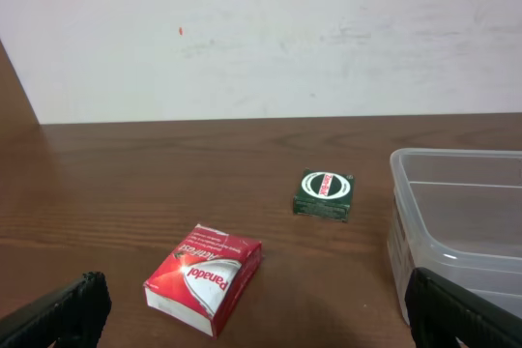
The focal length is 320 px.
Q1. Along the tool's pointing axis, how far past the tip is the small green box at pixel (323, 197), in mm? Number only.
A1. 233

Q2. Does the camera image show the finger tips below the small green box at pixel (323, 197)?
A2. yes

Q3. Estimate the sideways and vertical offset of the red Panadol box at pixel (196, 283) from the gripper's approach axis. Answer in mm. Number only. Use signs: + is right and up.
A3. -43, -119

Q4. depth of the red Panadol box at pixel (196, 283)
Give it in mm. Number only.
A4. 254

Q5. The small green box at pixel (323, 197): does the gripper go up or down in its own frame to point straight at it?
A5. down

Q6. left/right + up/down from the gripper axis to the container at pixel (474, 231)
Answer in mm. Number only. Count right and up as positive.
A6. 231, -122

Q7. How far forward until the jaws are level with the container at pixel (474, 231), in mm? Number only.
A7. 192

